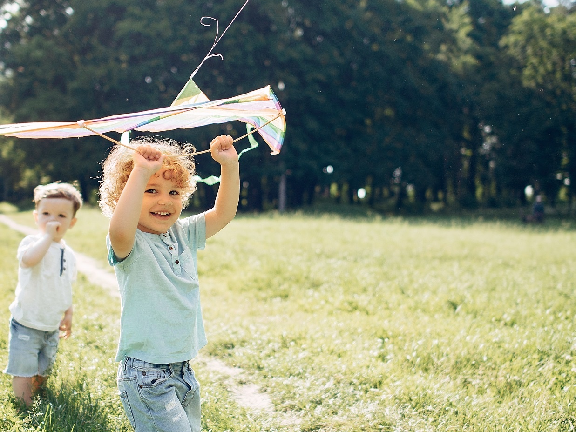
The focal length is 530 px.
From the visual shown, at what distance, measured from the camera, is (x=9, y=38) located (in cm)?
3403

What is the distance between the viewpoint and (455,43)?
39582 mm

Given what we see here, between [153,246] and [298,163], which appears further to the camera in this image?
[298,163]

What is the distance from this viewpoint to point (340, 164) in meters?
36.5

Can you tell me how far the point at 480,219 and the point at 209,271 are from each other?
25.9 metres

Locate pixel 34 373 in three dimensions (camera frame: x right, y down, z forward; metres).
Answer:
(-1.90, 1.17, 3.90)

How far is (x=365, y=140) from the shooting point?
37.7 metres

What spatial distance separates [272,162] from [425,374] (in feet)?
98.6

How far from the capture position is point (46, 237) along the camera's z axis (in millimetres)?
3943

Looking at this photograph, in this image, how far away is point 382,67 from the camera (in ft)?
122

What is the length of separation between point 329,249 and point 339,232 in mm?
4541

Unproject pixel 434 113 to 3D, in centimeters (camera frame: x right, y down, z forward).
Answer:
(1101, -783, 4054)

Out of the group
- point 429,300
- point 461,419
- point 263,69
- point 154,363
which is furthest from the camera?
point 263,69

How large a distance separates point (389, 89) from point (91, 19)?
20897mm

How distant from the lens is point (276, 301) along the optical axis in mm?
7636

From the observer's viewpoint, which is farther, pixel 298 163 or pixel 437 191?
pixel 437 191

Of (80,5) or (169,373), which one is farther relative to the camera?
(80,5)

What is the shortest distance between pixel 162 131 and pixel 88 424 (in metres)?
1.99

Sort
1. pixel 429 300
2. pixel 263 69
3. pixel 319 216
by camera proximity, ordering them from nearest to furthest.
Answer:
1. pixel 429 300
2. pixel 319 216
3. pixel 263 69

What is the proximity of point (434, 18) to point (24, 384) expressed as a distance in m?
39.9

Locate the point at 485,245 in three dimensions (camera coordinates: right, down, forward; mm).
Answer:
(5612, 806, 15516)

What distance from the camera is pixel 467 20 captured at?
40693mm

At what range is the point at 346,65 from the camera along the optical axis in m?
36.4
